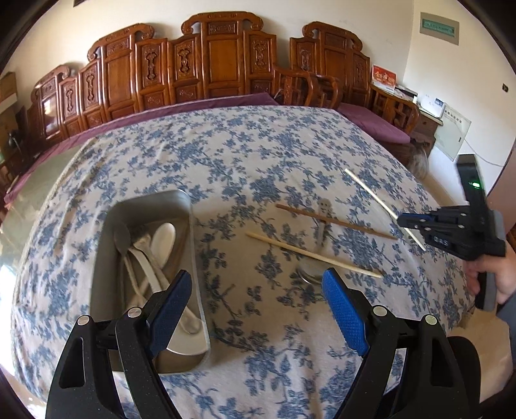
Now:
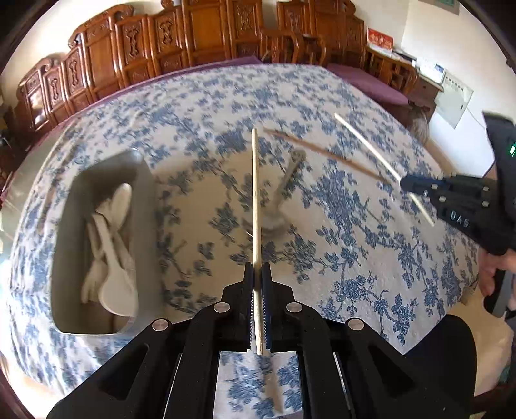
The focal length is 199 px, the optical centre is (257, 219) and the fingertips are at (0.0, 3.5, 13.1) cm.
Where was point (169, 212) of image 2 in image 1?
[214, 255]
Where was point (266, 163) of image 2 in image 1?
[300, 213]
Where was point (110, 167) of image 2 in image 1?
[151, 203]
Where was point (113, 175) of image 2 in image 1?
[154, 212]
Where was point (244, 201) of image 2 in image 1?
[284, 249]
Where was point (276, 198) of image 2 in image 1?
[311, 247]
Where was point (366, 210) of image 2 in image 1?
[382, 255]
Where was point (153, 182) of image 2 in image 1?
[195, 224]
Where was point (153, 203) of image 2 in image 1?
[196, 245]
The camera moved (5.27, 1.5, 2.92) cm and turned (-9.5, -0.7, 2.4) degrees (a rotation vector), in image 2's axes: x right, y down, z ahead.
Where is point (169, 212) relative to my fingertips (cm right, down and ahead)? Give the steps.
Match in image 1: (214, 255)
Lens distortion: too large to triangulate
Depth by eye: about 21.3 cm
Right of the camera: about -10.2 cm
Down from the camera: about -0.8 cm
Offset = (right, down, depth) - fingertips = (-10.2, -0.8, 21.3) - (0.0, 3.5, 13.1) = (-10.2, -4.3, 8.2) cm
Between the fingers? no
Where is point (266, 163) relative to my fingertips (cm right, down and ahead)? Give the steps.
Match in image 1: (300, 213)
Lens distortion: small
With the camera's turn undone = (300, 213) rotated by (9.5, 0.7, -2.4) degrees = (302, 178)
Disparity in x = 302 - 266 = 36 px
Pixels from centre = 302 - 257 = 45 px
Depth = (focal length * move right - pixels from centre * move ahead) / disparity = (199 * 5.27 - 45 * 2.92) / 36 = (1048.73 - 131.4) / 36 = 917.33 / 36 = 25.5 cm
Right of the camera: about 1.2 cm
Down from the camera: about -7.4 cm
Offset = (right, down, depth) - fingertips = (1.2, -7.4, 25.5) - (0.0, 3.5, 13.1) = (1.2, -10.9, 12.4) cm
Between the fingers? no
